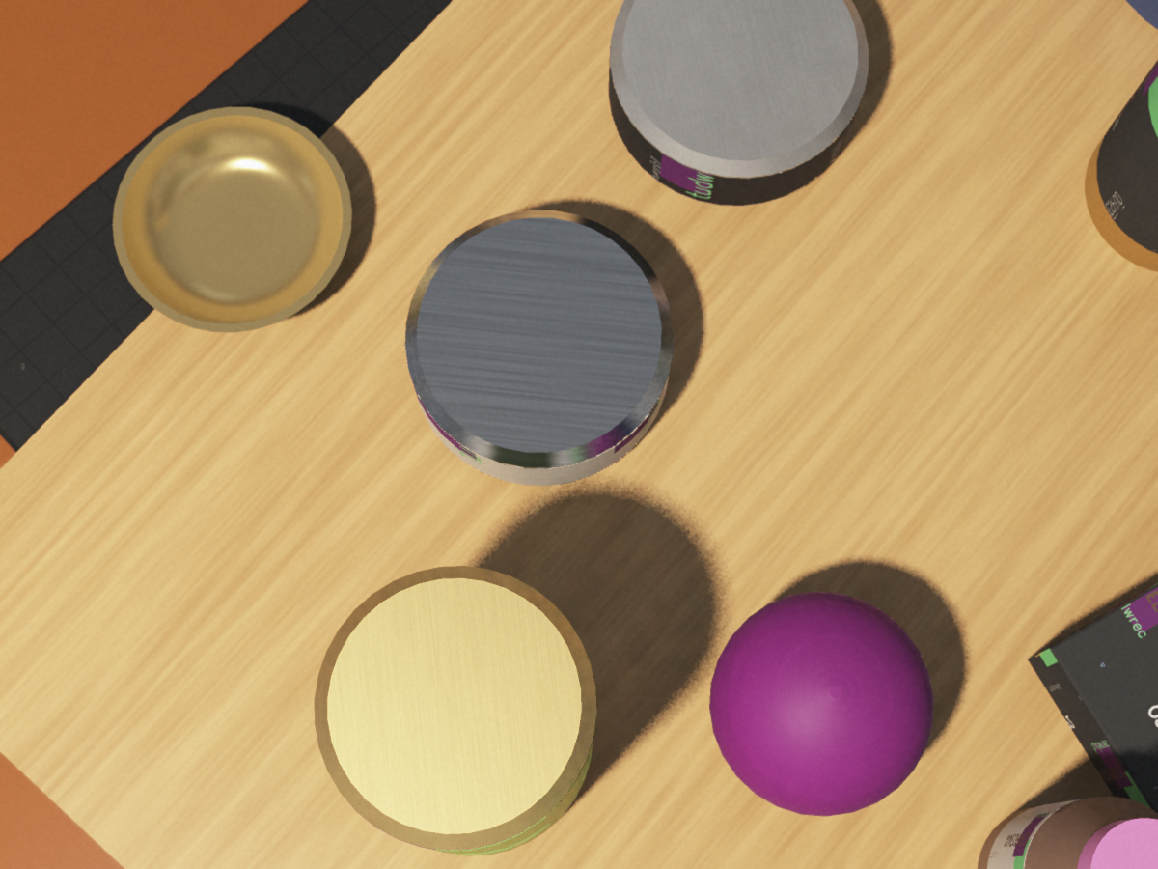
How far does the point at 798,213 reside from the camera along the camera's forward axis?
0.632m

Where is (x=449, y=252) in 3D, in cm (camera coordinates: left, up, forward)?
(4.1, 5.8, 59.2)

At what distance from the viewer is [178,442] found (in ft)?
2.009

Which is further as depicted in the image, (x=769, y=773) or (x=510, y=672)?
(x=769, y=773)

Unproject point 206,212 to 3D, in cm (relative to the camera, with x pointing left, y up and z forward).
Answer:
(12.5, 7.4, 62.7)

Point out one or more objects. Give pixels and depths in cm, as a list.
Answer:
- can (457, 711): 48.3 cm
- ball (821, 704): 52.7 cm

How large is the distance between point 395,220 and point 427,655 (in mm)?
195

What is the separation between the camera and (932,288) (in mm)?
626

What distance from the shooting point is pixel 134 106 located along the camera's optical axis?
4.595ft

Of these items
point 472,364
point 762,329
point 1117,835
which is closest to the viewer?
point 1117,835

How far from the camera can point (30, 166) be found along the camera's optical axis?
4.557 ft

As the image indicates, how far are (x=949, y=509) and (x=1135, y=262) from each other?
0.351ft

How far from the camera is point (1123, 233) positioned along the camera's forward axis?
2.018ft

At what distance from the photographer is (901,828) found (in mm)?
584

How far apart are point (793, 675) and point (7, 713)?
0.251 meters

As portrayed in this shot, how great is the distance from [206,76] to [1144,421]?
957 mm

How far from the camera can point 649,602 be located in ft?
1.971

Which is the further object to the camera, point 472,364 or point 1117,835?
point 472,364
